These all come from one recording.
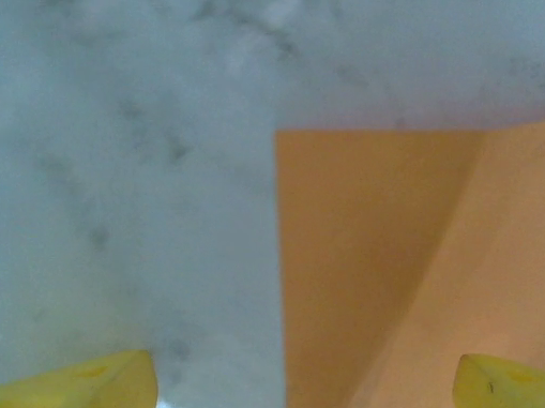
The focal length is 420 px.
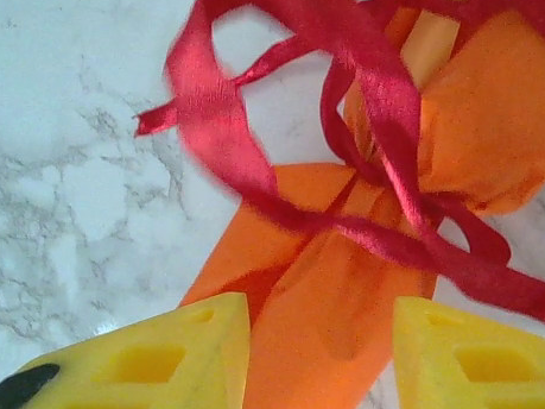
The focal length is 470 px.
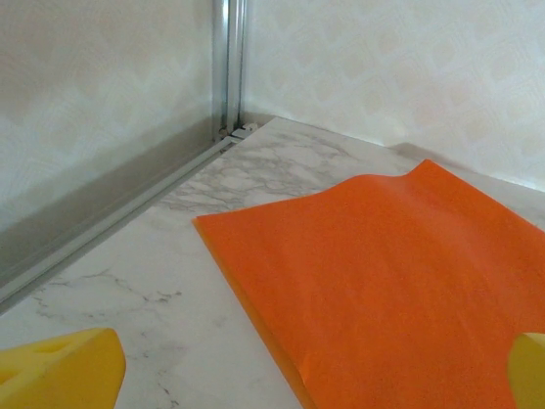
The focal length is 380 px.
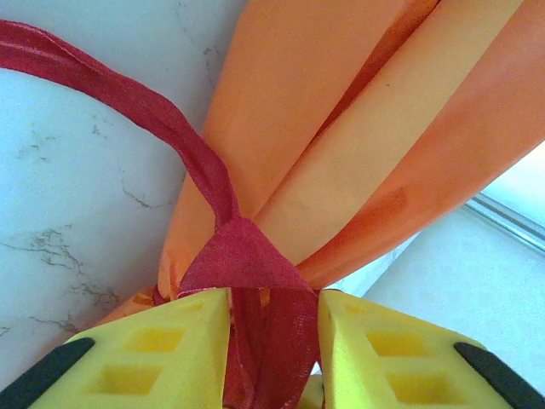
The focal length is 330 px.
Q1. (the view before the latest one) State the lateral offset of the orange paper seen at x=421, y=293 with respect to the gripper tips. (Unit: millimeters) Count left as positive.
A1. -76

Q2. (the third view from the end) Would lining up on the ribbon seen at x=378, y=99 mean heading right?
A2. Yes

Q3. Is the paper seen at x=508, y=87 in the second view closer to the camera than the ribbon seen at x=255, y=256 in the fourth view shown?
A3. No

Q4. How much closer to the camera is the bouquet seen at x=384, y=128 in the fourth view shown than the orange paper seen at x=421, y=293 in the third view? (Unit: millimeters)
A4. 157

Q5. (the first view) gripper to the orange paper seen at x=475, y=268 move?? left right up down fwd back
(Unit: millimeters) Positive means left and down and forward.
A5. -47, -9, 32

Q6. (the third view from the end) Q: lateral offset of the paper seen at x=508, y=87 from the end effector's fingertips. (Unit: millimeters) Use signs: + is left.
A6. -73

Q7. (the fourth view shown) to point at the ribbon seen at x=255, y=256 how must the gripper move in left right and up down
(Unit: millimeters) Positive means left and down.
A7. 5, -13

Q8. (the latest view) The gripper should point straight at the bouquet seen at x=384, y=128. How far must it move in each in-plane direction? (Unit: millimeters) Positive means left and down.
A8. -40, -36

